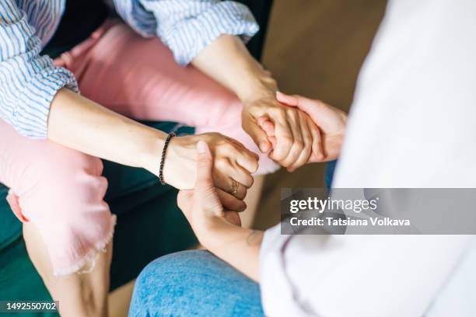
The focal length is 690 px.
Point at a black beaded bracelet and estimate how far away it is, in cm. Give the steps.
Location: (164, 155)
Endpoints: (160, 182), (170, 132)
Size in the image = sqrt((170 - 160)^2 + (182 - 132)^2) = 51 px
Physical size: about 6.0 cm
Depth = focal length * physical size / size in the image = 690 * 6.0 / 51 = 81.2 cm
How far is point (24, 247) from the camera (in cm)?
86.2
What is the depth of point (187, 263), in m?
0.72
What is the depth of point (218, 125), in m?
0.92
